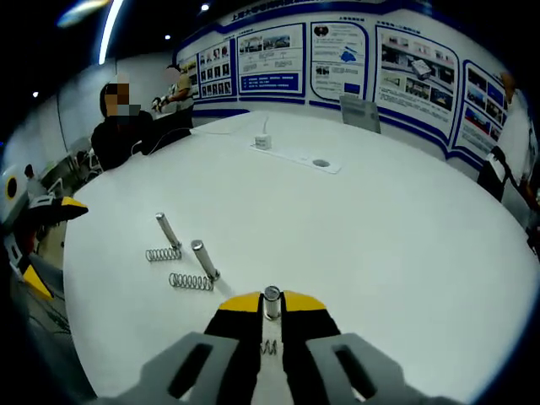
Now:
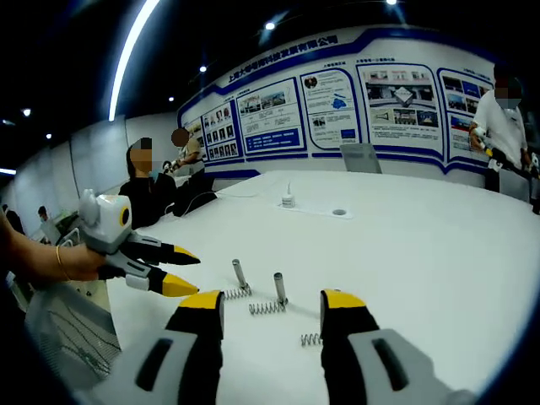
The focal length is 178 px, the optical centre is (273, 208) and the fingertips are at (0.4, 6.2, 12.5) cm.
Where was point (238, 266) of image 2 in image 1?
[163, 220]
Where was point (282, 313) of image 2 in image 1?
[208, 292]
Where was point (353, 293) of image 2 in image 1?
[313, 292]
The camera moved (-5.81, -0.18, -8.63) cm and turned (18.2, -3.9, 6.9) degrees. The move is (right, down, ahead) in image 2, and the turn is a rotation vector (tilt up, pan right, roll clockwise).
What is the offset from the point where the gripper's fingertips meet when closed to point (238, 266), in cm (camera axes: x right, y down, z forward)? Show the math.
Same point in image 1: (163, 220)
Lens distortion: too large to triangulate
Depth by eye ≈ 25.9 cm
Right of the camera ≈ -5.4 cm
Down from the camera ≈ 8.9 cm
From the fingertips = (right, down, depth) - fingertips = (-5.4, 8.9, 25.9) - (0.4, 6.2, 12.5) = (-5.8, 2.7, 13.4) cm
Between the fingers? no
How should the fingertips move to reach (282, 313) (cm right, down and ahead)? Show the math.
Same point in image 1: (208, 292)
Lens distortion: large, but it mostly cancels out here
With the camera's turn undone = (208, 292) rotated by (-18.2, 3.9, -6.9) degrees = (224, 382)
Parallax in y = 382 - 313 = 69 px
Pixels from centre = 382 - 208 = 174 px
Depth = (focal length · move down - pixels from centre · move ahead) / parallax = (178 · (-0.18) - 174 · (-8.63)) / 69 = (-32.04 - (-1501.62)) / 69 = 1469.58 / 69 = 21.3 cm
Right of the camera ≈ 1.2 cm
Down from the camera ≈ 14.4 cm
From the fingertips = (right, down, depth) - fingertips = (1.2, 14.4, 21.3) - (0.4, 6.2, 12.5) = (0.8, 8.2, 8.8) cm
Between the fingers? no
